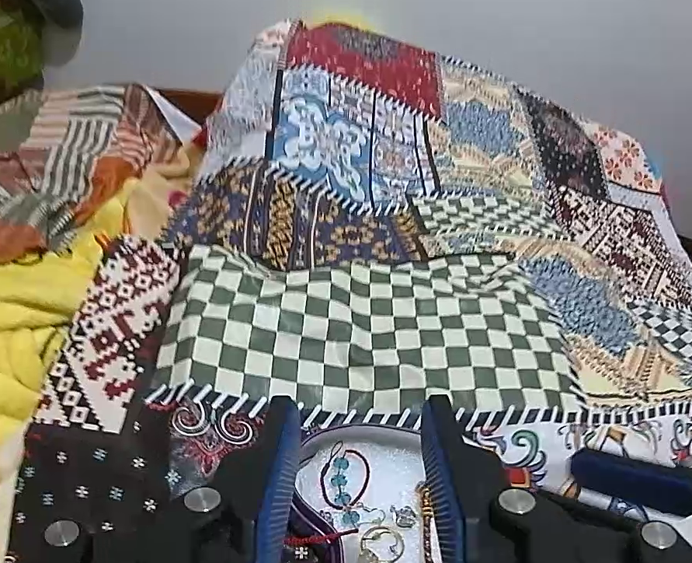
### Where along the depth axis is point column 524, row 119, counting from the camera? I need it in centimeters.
about 68.5 centimeters

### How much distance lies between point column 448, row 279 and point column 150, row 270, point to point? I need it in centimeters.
about 21.4 centimeters

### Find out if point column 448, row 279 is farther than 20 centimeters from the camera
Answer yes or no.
yes

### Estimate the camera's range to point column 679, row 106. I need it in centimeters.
about 134.8 centimeters

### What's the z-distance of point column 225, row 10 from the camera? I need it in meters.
about 1.241 meters

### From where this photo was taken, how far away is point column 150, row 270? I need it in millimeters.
about 312 millimeters

